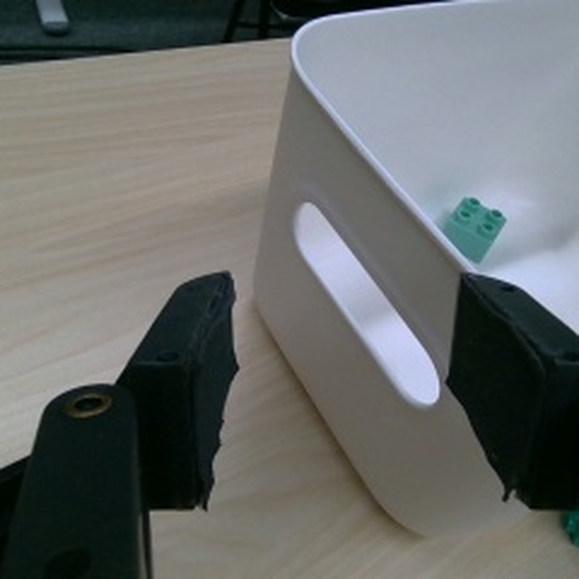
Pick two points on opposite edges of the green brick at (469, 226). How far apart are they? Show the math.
Real size ≈ 3.0 cm
Edges: (452, 215), (492, 241)
Size in the image = √((492 − 452)² + (241 − 215)²) = 48 px
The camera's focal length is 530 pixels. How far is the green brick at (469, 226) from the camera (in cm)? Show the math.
Distance = focal length × real size ÷ size in the image = 530 × 3.0 ÷ 48 = 33.1 cm
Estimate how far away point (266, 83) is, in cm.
42.4
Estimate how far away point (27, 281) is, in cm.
27.3
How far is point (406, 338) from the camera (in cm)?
29.7
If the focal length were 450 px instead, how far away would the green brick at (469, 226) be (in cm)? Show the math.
Distance = focal length × real size ÷ size in the image = 450 × 3.0 ÷ 48 = 28.1 cm
